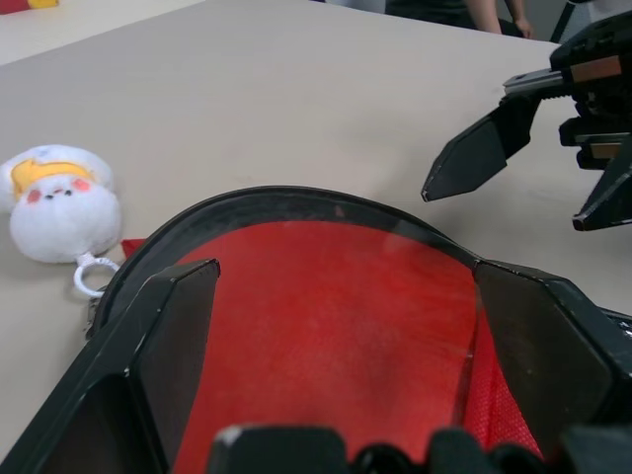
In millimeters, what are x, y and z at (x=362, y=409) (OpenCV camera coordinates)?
(18, 66, 151)

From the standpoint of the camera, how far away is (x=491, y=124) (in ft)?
0.61

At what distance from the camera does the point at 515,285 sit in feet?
0.27

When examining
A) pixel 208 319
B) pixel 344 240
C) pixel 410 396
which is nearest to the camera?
pixel 208 319

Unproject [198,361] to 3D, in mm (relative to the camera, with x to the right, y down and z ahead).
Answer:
(-25, 26, 82)

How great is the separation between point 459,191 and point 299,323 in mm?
98

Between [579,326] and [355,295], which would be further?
[355,295]

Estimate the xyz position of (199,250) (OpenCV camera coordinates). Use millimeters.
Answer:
(-57, 6, 190)

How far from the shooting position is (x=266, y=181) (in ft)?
0.88

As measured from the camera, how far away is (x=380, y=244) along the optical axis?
0.21m

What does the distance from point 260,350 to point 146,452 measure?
10.5 cm

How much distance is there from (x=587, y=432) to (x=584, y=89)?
17.0 cm

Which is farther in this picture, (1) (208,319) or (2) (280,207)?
(2) (280,207)

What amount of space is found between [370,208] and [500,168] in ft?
0.23

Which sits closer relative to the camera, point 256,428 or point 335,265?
point 256,428

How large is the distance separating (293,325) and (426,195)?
0.09 meters

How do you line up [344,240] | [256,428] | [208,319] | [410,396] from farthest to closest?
[344,240], [410,396], [208,319], [256,428]

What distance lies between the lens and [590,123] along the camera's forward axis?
7.16 inches

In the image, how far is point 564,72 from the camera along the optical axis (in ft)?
0.56

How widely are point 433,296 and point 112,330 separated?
0.500 ft

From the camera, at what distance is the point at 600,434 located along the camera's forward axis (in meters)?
0.05

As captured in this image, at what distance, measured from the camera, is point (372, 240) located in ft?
0.69

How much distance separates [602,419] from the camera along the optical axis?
2.38 inches
